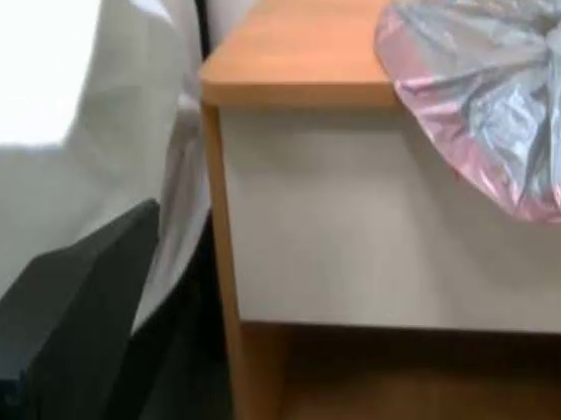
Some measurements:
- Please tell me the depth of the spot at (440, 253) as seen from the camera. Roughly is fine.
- In camera coordinates, the spot at (440, 253) has a depth of 35 centimeters.
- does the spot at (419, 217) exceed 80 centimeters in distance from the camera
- no
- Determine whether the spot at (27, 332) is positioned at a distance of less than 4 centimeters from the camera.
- no
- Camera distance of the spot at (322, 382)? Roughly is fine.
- The camera is separated from the spot at (322, 382) by 66 centimeters.
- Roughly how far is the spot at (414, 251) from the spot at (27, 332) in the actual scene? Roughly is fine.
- From the spot at (414, 251) to the spot at (27, 332) it is 31 centimeters.
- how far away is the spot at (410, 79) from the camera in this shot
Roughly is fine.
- The camera is separated from the spot at (410, 79) by 31 centimeters.
